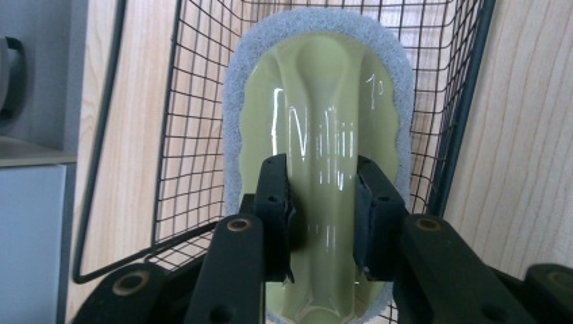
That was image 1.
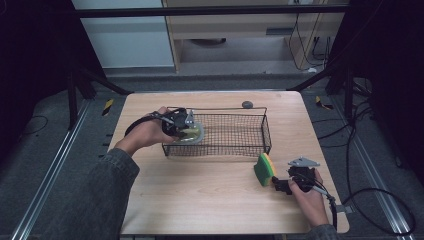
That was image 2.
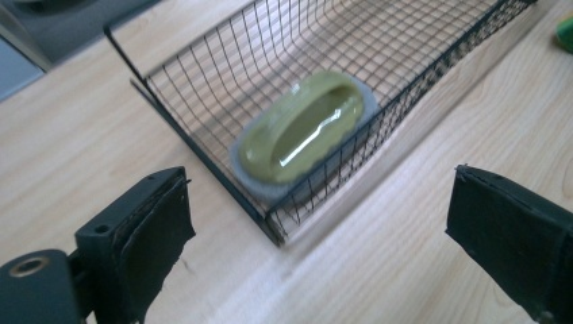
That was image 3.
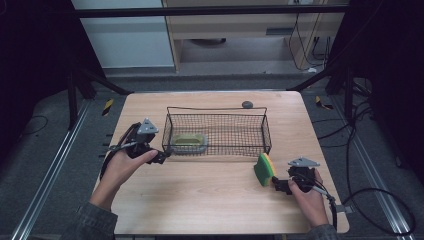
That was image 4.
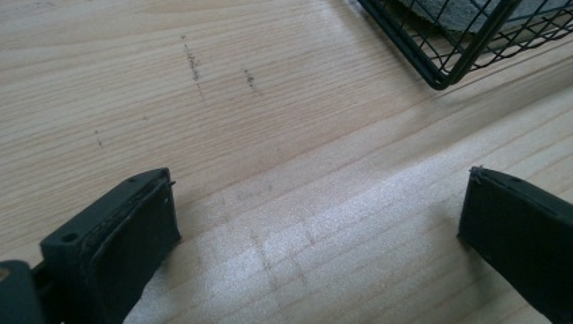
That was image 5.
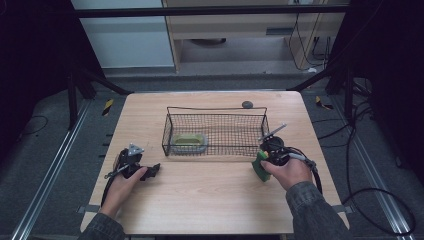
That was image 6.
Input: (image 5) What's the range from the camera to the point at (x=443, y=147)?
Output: 112 millimeters.
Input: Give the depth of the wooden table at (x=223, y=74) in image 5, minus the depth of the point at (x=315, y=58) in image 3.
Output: -177 millimeters.
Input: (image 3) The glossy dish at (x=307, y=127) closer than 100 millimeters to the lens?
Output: No.
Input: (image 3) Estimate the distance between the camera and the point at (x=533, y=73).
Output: 268 millimeters.
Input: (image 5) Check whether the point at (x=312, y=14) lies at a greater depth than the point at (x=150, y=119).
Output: Yes.
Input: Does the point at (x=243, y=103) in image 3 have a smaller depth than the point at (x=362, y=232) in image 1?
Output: No.
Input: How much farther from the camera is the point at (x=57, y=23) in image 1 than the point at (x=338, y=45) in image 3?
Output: 902 millimeters.
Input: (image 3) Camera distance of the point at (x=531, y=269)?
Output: 68 millimeters.
